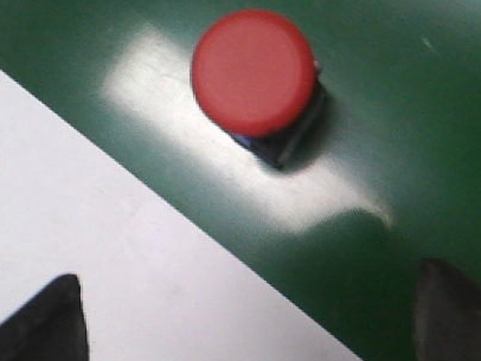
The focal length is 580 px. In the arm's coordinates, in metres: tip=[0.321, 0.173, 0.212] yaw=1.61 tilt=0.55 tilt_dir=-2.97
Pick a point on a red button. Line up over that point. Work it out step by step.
Red button: at (254, 69)
Spot straight below the gripper: (283, 288)
Gap right in the picture ≈ -0.003 m
Gap up in the picture ≈ 0.061 m
Picture right, in the arm's axes = (cos(yaw), sin(yaw)) = (cos(1.61), sin(1.61)) = (-0.039, 0.999)
Picture up, in the arm's axes = (-sin(yaw), cos(yaw)) = (-0.999, -0.039)
Move = gap right × picture right + gap up × picture up = -0.003 × (-0.039, 0.999) + 0.061 × (-0.999, -0.039) = (-0.061, -0.005) m
Goal = tip + move = (0.321, 0.173) + (-0.061, -0.005) = (0.260, 0.168) m
Distance to move = √((-0.061)² + (-0.005)²) = 0.061 m
Already lined up (within 0.02 m)? 0.061 ≥ 0.02, so no
